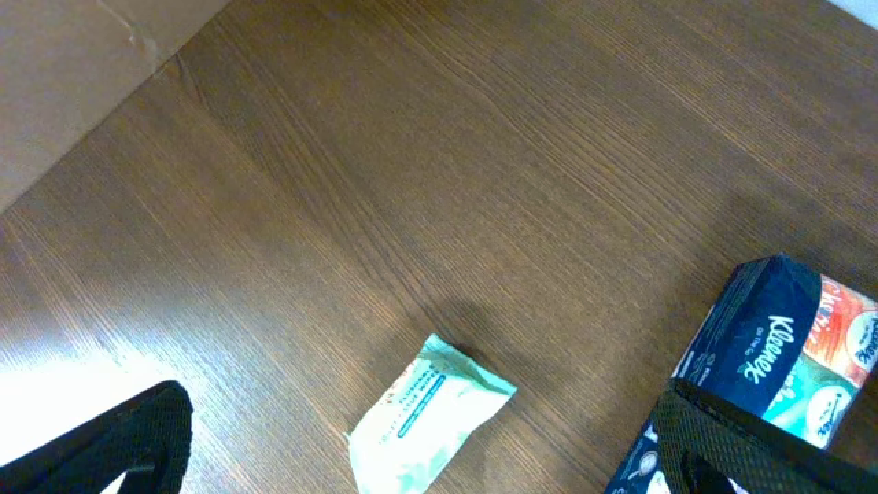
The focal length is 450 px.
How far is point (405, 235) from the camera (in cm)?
36.1
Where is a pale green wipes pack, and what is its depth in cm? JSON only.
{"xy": [446, 395], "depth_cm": 28.7}
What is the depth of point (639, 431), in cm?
8.7
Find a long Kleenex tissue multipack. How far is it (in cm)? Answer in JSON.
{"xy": [782, 354], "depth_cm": 25.7}
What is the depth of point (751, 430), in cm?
6.6
